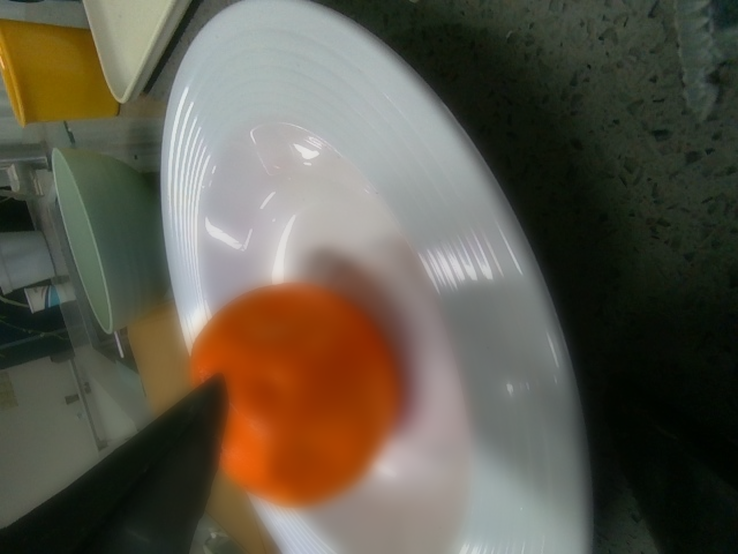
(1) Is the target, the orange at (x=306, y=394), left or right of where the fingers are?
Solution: Left
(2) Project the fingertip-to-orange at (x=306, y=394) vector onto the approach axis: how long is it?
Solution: 0.8 inches
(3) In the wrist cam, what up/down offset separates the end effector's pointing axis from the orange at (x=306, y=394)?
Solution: 0.9 inches down
